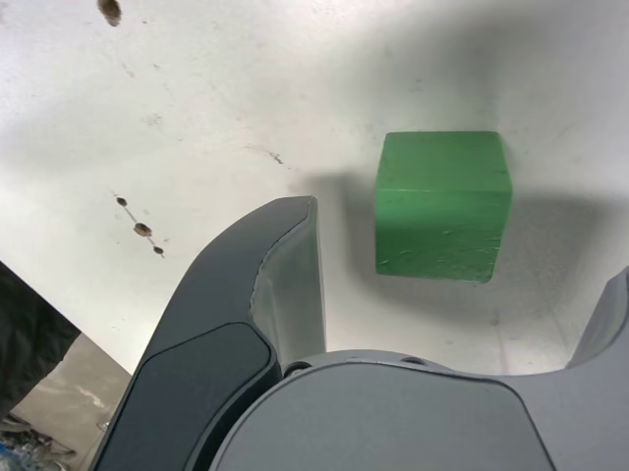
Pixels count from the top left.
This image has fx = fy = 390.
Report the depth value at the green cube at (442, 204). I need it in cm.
11.9 centimetres
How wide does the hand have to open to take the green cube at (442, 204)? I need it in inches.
1.6 inches
